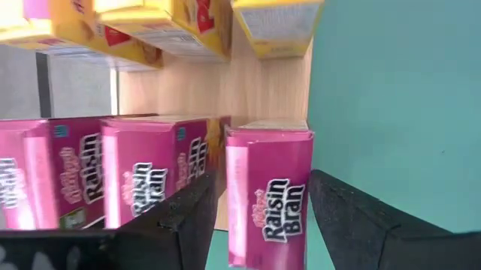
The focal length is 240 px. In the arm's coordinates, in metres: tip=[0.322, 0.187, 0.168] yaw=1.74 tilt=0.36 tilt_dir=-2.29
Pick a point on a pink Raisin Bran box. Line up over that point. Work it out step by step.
Pink Raisin Bran box: pixel (269, 145)
Spot straight below the gripper: (265, 179)
Offset right in the picture ~ 0.003 m
Offset up in the picture ~ 0.016 m
Picture right, in the arm's axes = (cos(yaw), sin(yaw)) = (cos(1.74), sin(1.74)) = (-0.168, 0.986)
Picture up, in the arm's axes = (-sin(yaw), cos(yaw)) = (-0.986, -0.168)
Move = offset right * picture right + offset up * picture up = 0.003 * (-0.168, 0.986) + 0.016 * (-0.986, -0.168) = (-0.016, 0.000) m
New position = tip + move = (0.322, 0.187) + (-0.016, 0.000) = (0.306, 0.187) m
Distance to move = sqrt((-0.016)**2 + 0.000**2) = 0.016 m
Lined up before the move (within 0.02 m)? 0.016 < 0.02, so yes
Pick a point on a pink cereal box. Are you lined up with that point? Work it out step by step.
Pink cereal box: pixel (50, 147)
Spot straight below the gripper: (265, 179)
Offset right in the picture ~ -0.124 m
Offset up in the picture ~ 0.011 m
Picture right, in the arm's axes = (cos(yaw), sin(yaw)) = (cos(1.74), sin(1.74)) = (-0.168, 0.986)
Picture up, in the arm's axes = (-sin(yaw), cos(yaw)) = (-0.986, -0.168)
Move = offset right * picture right + offset up * picture up = -0.124 * (-0.168, 0.986) + 0.011 * (-0.986, -0.168) = (0.010, -0.124) m
New position = tip + move = (0.322, 0.187) + (0.010, -0.124) = (0.332, 0.063) m
Distance to move = sqrt(0.010**2 + (-0.124)**2) = 0.124 m
Lined up (within 0.02 m)? 0.124 >= 0.02, so no
